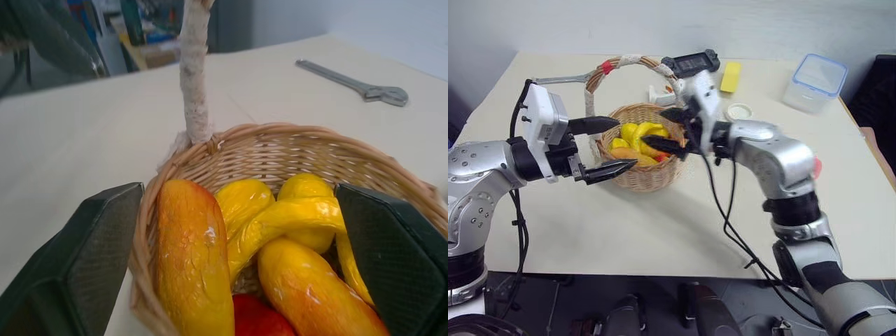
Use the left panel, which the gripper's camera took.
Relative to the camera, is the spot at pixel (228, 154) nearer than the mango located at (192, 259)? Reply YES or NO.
NO.

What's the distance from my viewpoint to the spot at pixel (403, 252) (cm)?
6.6 centimetres.

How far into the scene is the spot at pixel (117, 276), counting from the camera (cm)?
7.7 centimetres.

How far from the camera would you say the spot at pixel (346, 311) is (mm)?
146 millimetres.

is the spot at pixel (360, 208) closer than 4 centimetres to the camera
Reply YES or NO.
NO.

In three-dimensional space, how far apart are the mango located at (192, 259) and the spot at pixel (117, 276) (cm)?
7.4 centimetres.

